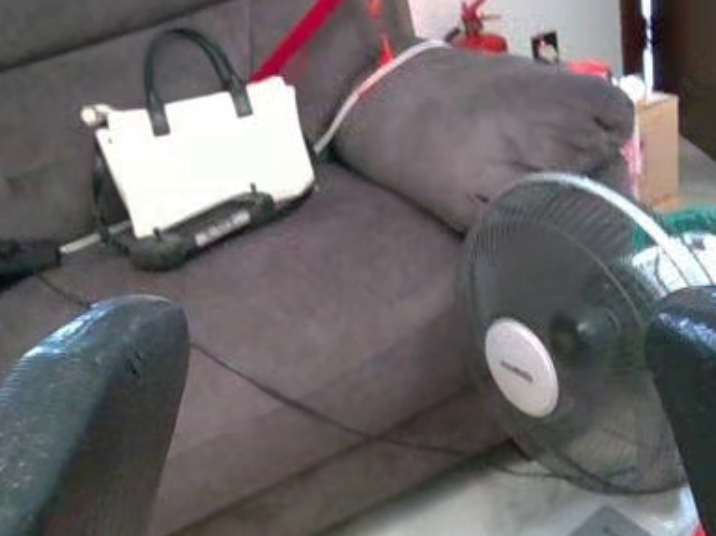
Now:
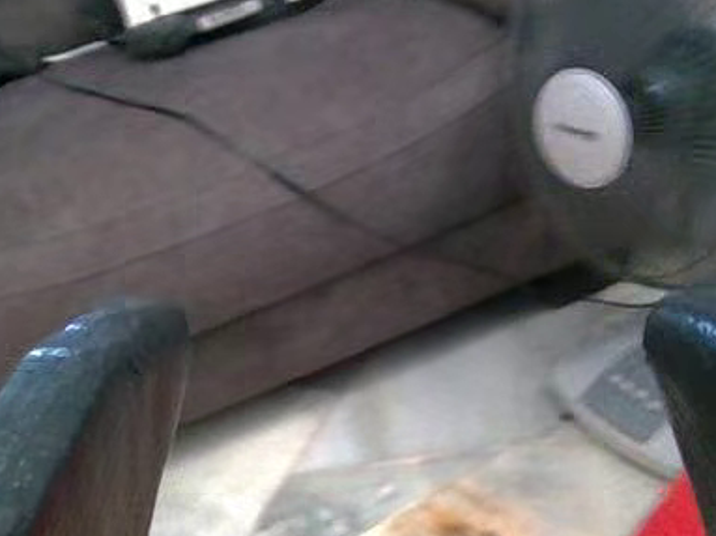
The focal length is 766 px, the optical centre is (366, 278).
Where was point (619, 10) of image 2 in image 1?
[547, 277]
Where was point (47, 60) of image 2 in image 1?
[63, 251]
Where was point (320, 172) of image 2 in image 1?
[304, 382]
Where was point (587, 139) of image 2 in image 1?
[525, 377]
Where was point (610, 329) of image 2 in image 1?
[572, 492]
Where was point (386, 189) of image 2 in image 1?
[362, 391]
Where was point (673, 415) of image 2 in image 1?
on the gripper
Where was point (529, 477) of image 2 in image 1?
out of view
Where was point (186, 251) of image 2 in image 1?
[187, 458]
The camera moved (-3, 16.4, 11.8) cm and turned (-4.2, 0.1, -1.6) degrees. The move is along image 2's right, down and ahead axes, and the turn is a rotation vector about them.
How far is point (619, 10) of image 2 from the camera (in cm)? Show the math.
Match in image 1: (547, 277)
Lens distortion: small
Corrected for the turn = (547, 277) rotated by (4.2, -0.1, 1.6) degrees = (547, 226)
Parallax in y = 226 - 10 = 216 px
Pixels from centre = 226 - 278 = -52 px
Depth = (focal length * move down - pixels from centre * move ahead) / parallax = (766 * 16.4 - (-52) * 11.8) / 216 = (12562.4 - (-613.6)) / 216 = 13176 / 216 = 61.0 cm
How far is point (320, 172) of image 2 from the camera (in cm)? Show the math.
Match in image 1: (304, 382)
Lens distortion: small
Corrected for the turn = (304, 382) rotated by (4.2, -0.1, 1.6) degrees = (301, 324)
Parallax in y = 324 - 172 = 152 px
Pixels from centre = 324 - 278 = 46 px
Depth = (focal length * move down - pixels from centre * move ahead) / parallax = (766 * 16.4 - 46 * 11.8) / 152 = (12562.4 - 542.8) / 152 = 12019.6 / 152 = 79.1 cm
